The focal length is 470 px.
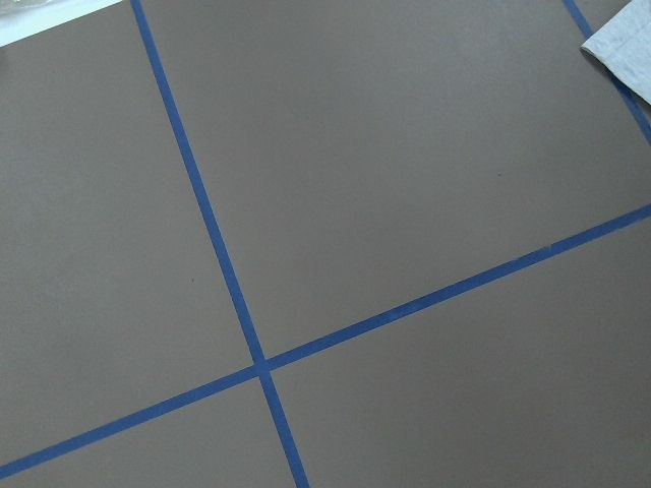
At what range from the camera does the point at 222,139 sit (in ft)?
1.469

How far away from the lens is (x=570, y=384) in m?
0.386

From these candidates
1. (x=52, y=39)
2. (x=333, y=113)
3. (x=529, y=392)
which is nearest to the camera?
(x=529, y=392)

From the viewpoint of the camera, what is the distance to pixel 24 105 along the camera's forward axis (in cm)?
46.6

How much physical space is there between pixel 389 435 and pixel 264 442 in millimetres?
101

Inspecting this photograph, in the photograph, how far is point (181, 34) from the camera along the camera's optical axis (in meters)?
0.475

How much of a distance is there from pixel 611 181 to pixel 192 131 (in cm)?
38.7

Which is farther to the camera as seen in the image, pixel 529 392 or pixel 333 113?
pixel 333 113

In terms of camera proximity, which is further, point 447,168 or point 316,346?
point 447,168

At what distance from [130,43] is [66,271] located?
236 mm

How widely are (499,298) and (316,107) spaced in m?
0.241

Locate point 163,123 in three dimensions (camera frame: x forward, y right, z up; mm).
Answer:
(455, -156, 119)

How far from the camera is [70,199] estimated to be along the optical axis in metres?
0.442

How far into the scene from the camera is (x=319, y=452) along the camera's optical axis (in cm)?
38.4

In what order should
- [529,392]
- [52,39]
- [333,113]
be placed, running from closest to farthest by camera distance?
[529,392], [333,113], [52,39]

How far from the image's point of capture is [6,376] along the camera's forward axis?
40.9cm

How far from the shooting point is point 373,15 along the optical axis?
0.470 metres

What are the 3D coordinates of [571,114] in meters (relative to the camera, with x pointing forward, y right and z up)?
(0.438, 0.227, 0.123)

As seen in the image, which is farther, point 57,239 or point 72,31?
point 72,31

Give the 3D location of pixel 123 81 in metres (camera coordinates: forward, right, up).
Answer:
(0.466, -0.200, 0.163)

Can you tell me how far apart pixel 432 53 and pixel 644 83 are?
7.79 inches

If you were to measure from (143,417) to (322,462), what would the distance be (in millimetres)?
154

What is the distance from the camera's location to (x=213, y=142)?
0.448 meters
